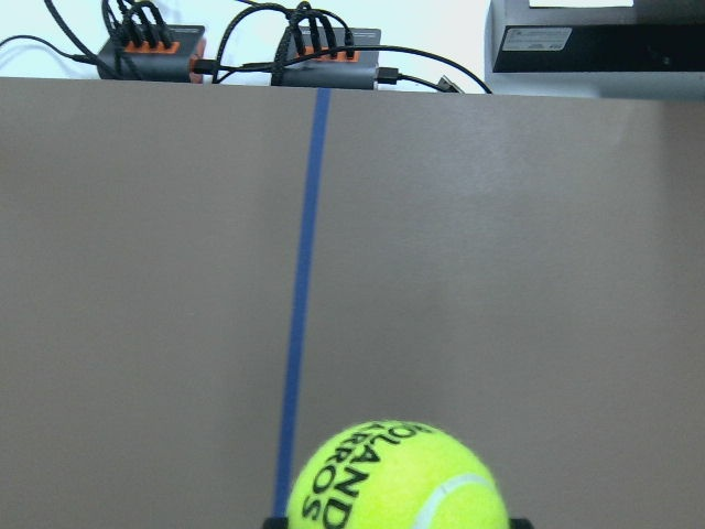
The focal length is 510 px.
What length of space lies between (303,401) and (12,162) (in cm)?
28.0

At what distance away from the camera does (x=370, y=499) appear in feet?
0.43

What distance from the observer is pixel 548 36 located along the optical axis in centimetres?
39.8

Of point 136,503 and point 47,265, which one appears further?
point 47,265

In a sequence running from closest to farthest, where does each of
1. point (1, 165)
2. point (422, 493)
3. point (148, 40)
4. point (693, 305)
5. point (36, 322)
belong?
point (422, 493) → point (693, 305) → point (36, 322) → point (1, 165) → point (148, 40)

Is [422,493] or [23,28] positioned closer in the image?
[422,493]

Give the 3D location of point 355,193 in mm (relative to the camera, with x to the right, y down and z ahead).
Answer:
(2, -48, 350)

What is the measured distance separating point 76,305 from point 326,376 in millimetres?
182

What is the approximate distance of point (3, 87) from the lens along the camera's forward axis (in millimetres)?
389

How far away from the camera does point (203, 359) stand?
1.111 ft

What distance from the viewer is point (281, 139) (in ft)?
1.19

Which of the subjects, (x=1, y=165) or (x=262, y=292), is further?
(x=1, y=165)

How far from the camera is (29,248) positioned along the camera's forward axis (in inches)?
14.34

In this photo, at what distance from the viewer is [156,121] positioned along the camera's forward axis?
37.3cm

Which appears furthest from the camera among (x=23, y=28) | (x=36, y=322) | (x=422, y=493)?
(x=23, y=28)

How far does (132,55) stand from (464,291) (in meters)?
0.34

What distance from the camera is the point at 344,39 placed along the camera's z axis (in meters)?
0.42

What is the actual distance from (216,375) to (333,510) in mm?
220

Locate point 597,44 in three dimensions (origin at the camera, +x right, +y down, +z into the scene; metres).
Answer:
(0.192, -0.171, 0.398)

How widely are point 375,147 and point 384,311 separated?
0.12 metres

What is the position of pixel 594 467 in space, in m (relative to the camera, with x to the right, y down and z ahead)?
(0.146, 0.124, 0.306)

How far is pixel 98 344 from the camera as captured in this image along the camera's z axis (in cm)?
34.7

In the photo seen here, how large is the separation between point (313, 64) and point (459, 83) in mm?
122
